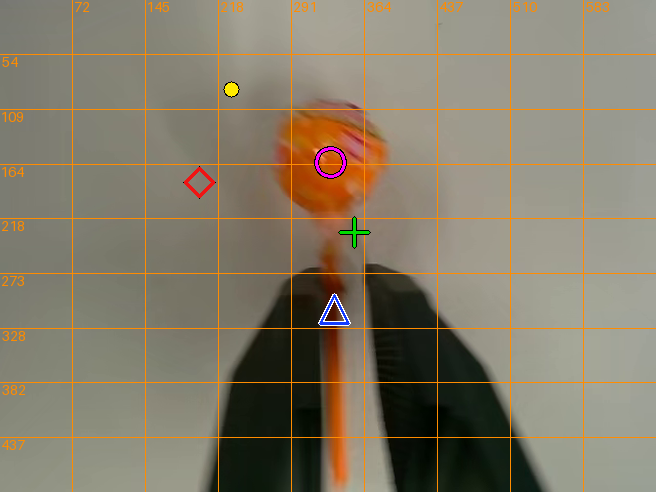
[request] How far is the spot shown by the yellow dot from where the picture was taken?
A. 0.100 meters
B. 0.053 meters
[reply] A. 0.100 meters
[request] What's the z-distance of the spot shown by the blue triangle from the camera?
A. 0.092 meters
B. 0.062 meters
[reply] A. 0.092 meters
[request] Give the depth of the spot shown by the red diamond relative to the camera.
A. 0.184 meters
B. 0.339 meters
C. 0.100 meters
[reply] C. 0.100 meters
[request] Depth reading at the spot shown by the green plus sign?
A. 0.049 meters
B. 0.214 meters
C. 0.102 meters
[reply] C. 0.102 meters
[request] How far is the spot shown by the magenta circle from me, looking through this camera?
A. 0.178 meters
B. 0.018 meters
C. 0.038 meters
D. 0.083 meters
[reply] D. 0.083 meters
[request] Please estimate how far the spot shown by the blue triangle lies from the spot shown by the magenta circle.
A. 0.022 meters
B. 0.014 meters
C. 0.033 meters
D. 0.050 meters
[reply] C. 0.033 meters
